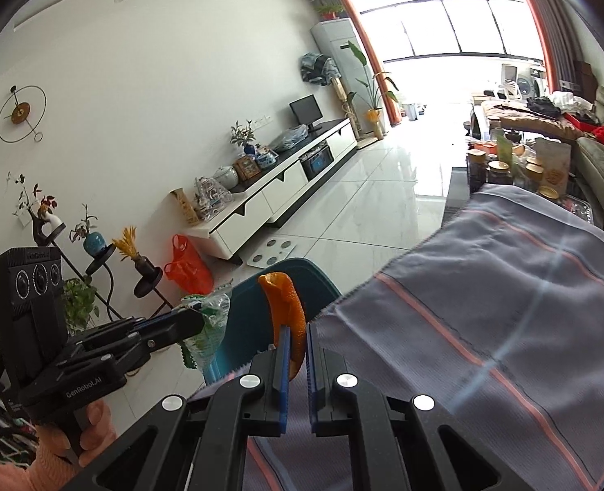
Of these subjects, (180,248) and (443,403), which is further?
(180,248)

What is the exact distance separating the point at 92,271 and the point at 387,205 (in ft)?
6.214

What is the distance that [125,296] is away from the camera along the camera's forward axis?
1351 mm

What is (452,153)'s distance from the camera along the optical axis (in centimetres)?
197.8

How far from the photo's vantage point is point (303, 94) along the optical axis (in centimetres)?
245.9

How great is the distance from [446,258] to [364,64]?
3.203 metres

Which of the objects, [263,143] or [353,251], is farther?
[263,143]

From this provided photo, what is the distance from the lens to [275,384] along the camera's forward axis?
0.242ft

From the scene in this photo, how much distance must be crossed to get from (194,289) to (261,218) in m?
0.689

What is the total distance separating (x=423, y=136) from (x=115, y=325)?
3172mm

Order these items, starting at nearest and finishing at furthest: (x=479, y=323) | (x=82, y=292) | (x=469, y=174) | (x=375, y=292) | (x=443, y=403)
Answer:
1. (x=443, y=403)
2. (x=479, y=323)
3. (x=375, y=292)
4. (x=469, y=174)
5. (x=82, y=292)

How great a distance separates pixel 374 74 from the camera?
260.6 cm

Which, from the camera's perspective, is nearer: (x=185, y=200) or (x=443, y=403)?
(x=443, y=403)

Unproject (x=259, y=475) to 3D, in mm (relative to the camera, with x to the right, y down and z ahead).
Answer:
(-27, 150, 111)

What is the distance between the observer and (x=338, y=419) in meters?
0.062

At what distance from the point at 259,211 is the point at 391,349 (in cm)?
168.1

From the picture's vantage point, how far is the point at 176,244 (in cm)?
155.0

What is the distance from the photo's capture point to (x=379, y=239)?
1414 mm

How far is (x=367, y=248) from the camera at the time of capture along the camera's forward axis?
138.4 cm

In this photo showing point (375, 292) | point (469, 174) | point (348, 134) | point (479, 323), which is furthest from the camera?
point (348, 134)

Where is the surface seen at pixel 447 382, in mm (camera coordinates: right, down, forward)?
(92, 83, 121)

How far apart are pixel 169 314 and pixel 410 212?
159.1cm

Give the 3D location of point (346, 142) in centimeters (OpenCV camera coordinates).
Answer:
(47.3, -111.2, 251.0)
